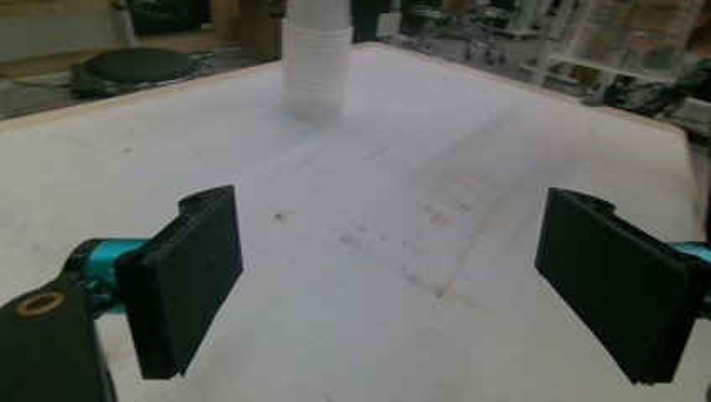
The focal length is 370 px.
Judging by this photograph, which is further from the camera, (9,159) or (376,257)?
(9,159)

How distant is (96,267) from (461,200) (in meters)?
0.272

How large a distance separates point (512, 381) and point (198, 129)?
1.084 feet

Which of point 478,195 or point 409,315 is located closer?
point 409,315

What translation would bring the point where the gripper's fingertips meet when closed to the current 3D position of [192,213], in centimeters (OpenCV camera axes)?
(-4.7, -0.5, -3.1)

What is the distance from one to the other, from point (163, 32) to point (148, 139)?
2073 mm

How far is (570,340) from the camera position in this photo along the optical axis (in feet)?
0.656

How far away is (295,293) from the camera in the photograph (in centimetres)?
20.5

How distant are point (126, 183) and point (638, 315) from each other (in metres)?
0.304

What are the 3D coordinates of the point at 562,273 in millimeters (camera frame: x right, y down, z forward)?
(53, 19, 93)

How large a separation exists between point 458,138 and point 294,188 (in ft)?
0.694

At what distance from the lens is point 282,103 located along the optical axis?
17.15 inches

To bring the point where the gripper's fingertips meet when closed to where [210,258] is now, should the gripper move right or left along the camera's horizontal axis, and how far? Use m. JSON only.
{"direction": "left", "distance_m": 0.042}

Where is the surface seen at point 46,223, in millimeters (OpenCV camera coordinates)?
(-195, 14, 227)

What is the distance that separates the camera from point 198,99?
1.367ft

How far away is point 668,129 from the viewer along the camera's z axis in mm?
542

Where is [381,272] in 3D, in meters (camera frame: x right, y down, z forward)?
(0.016, 0.044, 0.227)

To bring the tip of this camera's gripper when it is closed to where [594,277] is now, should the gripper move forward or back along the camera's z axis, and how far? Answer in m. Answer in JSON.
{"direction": "back", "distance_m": 0.031}

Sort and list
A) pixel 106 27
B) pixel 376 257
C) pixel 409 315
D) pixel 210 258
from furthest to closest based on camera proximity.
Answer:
1. pixel 106 27
2. pixel 376 257
3. pixel 409 315
4. pixel 210 258

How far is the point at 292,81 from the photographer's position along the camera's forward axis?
378 millimetres

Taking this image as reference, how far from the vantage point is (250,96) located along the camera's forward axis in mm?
442

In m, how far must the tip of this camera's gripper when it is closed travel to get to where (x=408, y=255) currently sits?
0.134

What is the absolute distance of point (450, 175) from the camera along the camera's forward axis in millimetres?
337

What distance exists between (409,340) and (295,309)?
0.063 meters

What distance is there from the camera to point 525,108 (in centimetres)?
52.9

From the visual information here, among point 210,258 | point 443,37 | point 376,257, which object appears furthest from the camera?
point 443,37

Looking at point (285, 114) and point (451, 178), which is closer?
point (451, 178)
